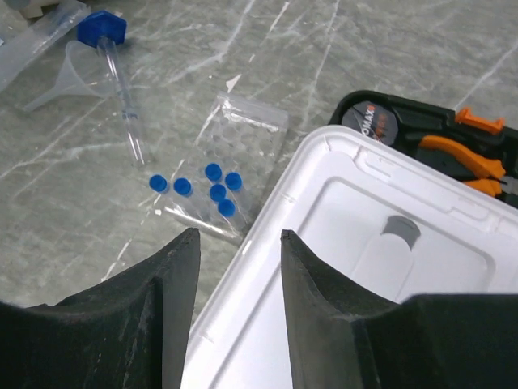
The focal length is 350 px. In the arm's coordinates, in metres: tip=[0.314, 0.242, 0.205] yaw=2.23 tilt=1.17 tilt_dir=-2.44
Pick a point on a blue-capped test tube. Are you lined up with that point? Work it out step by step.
Blue-capped test tube: at (232, 178)
Where the gripper would land, going straight down: (266, 269)
Gap right in the image: about -0.022 m
Gap up in the image: about 0.065 m
Image right, in the arm's axes = (cos(yaw), sin(yaw)) = (cos(2.23), sin(2.23)) = (-0.612, 0.790)
Image up, in the arm's axes = (-sin(yaw), cos(yaw)) = (-0.790, -0.612)
Move = gap right * image right + gap up * image up = -0.022 * (-0.612, 0.790) + 0.065 * (-0.790, -0.612) = (-0.038, -0.057) m
New position = tip + move = (0.314, 0.242) + (-0.038, -0.057) = (0.276, 0.185) m
Length of the move = sqrt((-0.038)^2 + (-0.057)^2) = 0.069 m
Lined up (within 0.02 m)? 0.069 >= 0.02, so no
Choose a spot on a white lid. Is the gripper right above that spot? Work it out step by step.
White lid: at (352, 184)
Where the gripper would land, going straight down: (266, 269)
Gap right in the image: about 0.077 m
Gap up in the image: about 0.071 m
Image right, in the arm's axes = (cos(yaw), sin(yaw)) = (cos(2.23), sin(2.23)) = (-0.612, 0.790)
Image up, in the arm's axes = (-sin(yaw), cos(yaw)) = (-0.790, -0.612)
Move = gap right * image right + gap up * image up = 0.077 * (-0.612, 0.790) + 0.071 * (-0.790, -0.612) = (-0.103, 0.017) m
New position = tip + move = (0.314, 0.242) + (-0.103, 0.017) = (0.211, 0.259) m
Length of the move = sqrt((-0.103)^2 + 0.017^2) = 0.104 m
Lined up (within 0.02 m)? 0.104 >= 0.02, so no
